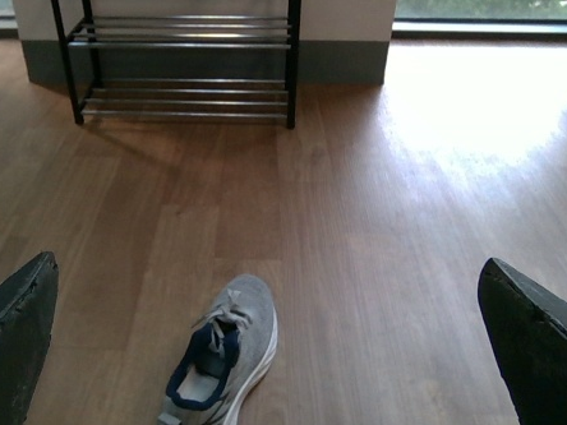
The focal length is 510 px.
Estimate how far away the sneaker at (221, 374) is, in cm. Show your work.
Real size ≈ 8.3 cm
Edge pixels: (183, 357), (251, 388)
Apparent size = √((251 - 183)² + (388 - 357)²) = 75 px
Depth = focal length · real size / apparent size = 510 · 8.3 / 75 = 56.4 cm
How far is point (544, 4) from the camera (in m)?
1.573
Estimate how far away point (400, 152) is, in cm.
106.5
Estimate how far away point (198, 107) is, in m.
1.228
